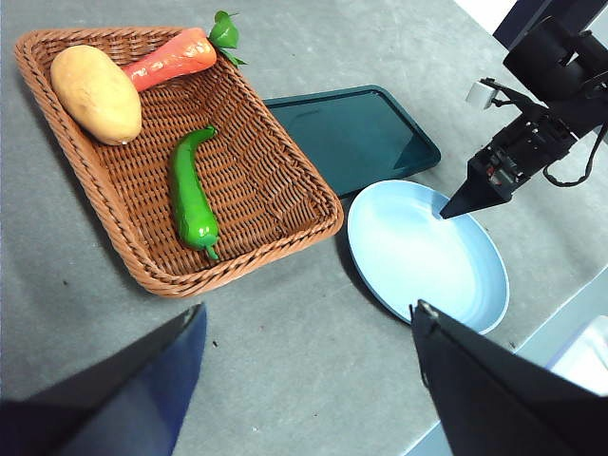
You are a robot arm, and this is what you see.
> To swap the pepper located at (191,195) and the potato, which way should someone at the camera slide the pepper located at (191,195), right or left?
left
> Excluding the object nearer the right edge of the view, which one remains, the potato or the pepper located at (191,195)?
the potato
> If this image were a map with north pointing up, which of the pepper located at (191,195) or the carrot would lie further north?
the carrot
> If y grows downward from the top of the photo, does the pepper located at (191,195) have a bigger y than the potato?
yes
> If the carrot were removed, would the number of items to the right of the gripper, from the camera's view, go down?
no
